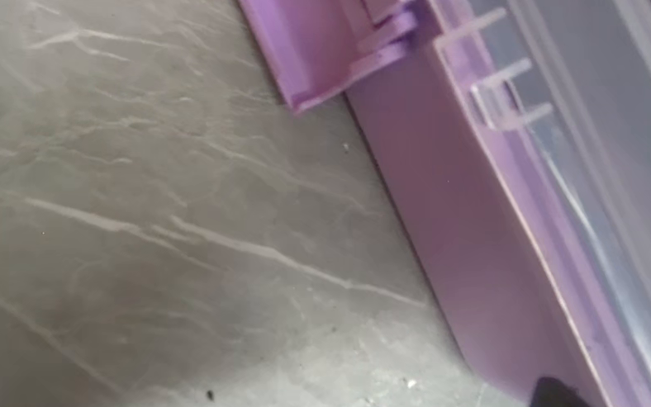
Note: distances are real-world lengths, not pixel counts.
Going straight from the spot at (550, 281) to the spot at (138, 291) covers 0.10 metres.
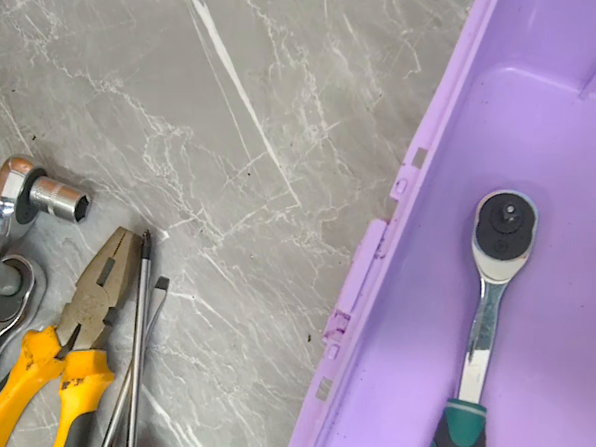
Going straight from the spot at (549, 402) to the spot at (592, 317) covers 0.04 metres.
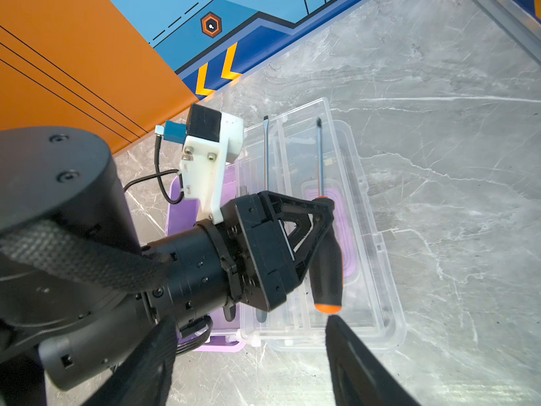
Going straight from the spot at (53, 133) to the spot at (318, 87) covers 0.44 metres.
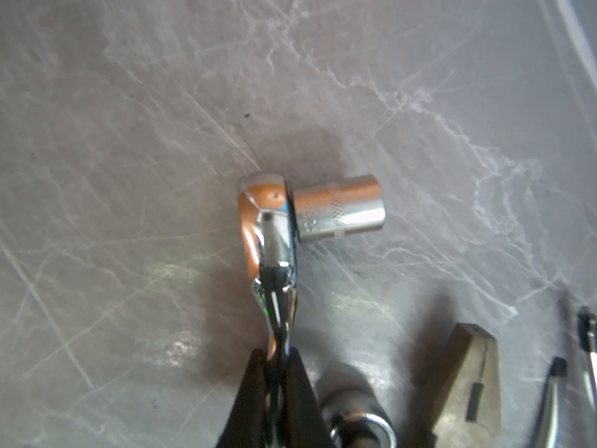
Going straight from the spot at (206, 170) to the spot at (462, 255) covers 0.10 metres.
